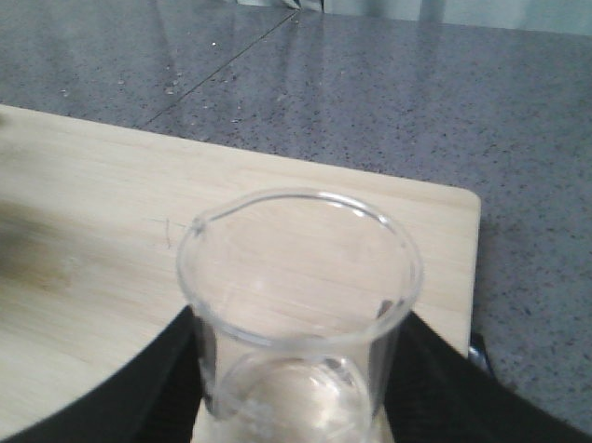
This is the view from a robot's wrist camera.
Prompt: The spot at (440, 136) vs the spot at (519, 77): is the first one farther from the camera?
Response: Nope.

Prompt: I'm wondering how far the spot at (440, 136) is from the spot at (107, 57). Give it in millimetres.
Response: 300 millimetres.

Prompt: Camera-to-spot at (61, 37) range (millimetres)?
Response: 451 millimetres.

